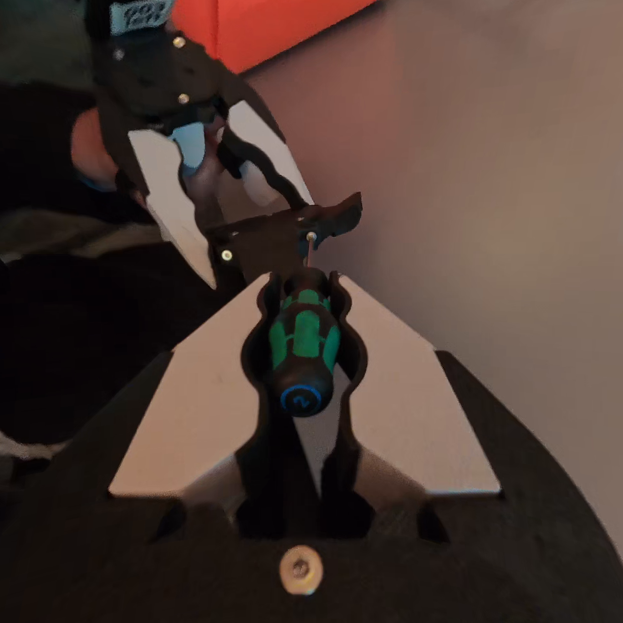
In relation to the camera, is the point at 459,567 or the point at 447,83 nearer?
the point at 459,567

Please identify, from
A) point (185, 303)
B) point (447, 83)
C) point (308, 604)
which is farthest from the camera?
point (447, 83)

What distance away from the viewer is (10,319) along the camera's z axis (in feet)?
0.954

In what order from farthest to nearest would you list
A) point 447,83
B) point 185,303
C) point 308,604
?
point 447,83, point 185,303, point 308,604

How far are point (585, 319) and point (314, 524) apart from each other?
0.226 meters

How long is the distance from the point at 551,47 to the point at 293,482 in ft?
1.652

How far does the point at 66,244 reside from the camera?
155.7 centimetres

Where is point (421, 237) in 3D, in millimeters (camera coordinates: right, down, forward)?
(94, -63, 318)

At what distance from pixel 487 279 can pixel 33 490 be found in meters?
0.292

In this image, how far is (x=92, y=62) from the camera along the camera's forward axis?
0.217 metres

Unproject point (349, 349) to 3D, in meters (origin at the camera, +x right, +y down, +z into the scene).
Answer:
(0.011, 0.011, 0.103)

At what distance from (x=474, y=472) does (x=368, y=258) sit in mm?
266

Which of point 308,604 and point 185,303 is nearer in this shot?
point 308,604

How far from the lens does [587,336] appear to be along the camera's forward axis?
24.6cm

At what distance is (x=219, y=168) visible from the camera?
28.1 centimetres

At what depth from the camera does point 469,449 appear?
0.070m

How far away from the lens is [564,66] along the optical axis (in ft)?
1.250

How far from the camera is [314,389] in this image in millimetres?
86

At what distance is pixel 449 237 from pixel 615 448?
0.182 meters

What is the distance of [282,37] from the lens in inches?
19.81

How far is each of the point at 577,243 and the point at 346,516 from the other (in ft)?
0.848

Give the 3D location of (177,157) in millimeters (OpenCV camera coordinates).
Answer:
(-81, -92, 222)
